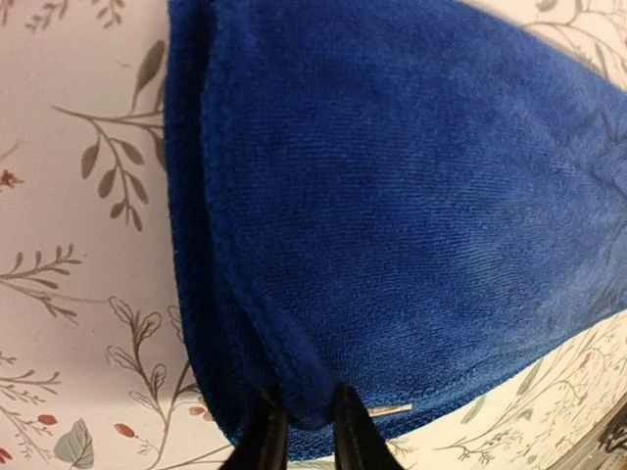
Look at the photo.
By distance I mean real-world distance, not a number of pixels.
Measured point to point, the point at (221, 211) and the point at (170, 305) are three centimetres apart.
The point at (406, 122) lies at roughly nine centimetres from the camera.
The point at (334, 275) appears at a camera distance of nine centimetres.
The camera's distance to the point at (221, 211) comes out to eight centimetres.
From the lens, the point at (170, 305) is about eight centimetres away.
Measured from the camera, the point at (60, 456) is eight centimetres away.
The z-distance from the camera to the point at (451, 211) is nine centimetres.
